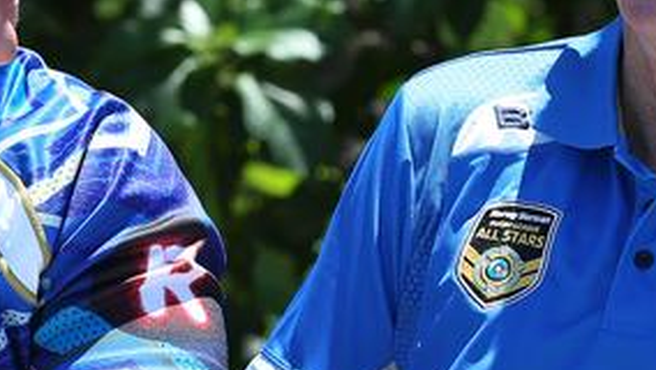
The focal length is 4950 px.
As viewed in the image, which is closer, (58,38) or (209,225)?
(209,225)

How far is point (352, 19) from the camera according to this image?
9.10 m

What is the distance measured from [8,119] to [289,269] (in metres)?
2.93

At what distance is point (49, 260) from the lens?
5507 mm

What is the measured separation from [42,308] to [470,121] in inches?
26.2

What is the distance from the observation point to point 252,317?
877 centimetres

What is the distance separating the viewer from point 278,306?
851 cm

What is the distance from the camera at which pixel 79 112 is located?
5678 millimetres

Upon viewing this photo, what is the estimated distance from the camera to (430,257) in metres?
5.84

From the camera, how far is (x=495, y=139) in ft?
19.3

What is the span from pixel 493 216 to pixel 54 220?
0.57 metres

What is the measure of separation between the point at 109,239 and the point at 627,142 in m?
0.70

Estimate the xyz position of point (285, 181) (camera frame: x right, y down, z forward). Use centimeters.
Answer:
(-8, -1, 871)

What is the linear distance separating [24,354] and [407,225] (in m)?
0.56

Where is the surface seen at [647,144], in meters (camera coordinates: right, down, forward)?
(0.38, -0.05, 5.88)

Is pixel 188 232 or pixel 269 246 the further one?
pixel 269 246

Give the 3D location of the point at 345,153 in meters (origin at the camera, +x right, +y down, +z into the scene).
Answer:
(0.03, -0.06, 9.38)

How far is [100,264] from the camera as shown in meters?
5.48

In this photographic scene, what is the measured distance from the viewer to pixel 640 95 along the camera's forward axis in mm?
5911

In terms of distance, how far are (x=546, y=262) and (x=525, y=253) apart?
0.12ft
